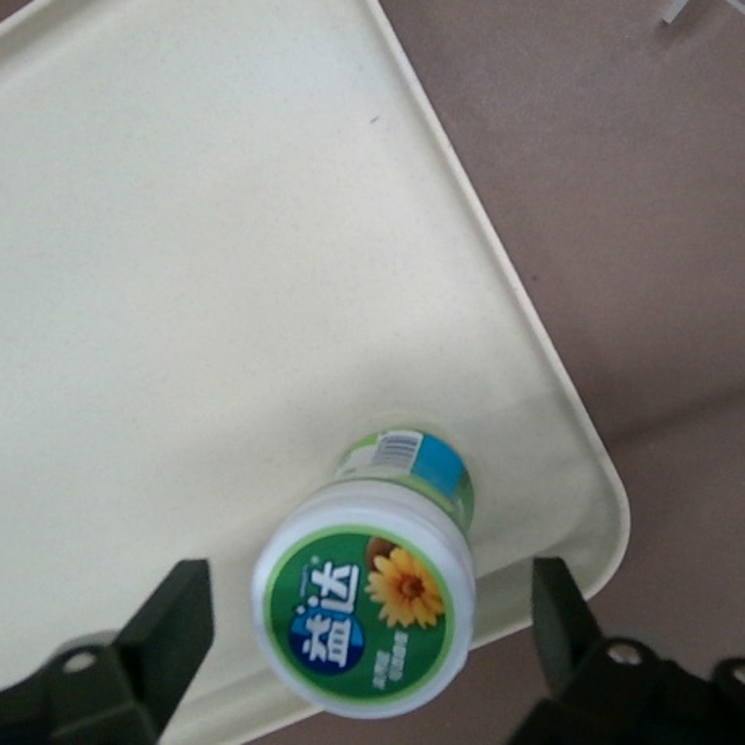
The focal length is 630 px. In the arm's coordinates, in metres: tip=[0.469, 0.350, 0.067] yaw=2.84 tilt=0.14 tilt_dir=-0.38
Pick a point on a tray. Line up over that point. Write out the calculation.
Tray: at (198, 254)
Spot straight below the gripper: (377, 571)
Error right in the image ≈ -0.076 m
Error up in the image ≈ 0.083 m
Image right, in the arm's axes = (cos(yaw), sin(yaw)) = (cos(2.84), sin(2.84)) = (-0.955, 0.297)
Image up, in the arm's axes = (-sin(yaw), cos(yaw)) = (-0.297, -0.955)
Move = error right · image right + error up · image up = -0.076 · (-0.955, 0.297) + 0.083 · (-0.297, -0.955) = (0.048, -0.102) m
Target = tip + move = (0.469, 0.350) + (0.048, -0.102) = (0.517, 0.248) m
Length of the move = √(0.048² + (-0.102)²) = 0.113 m
Already lined up (within 0.02 m)? 0.113 ≥ 0.02, so no
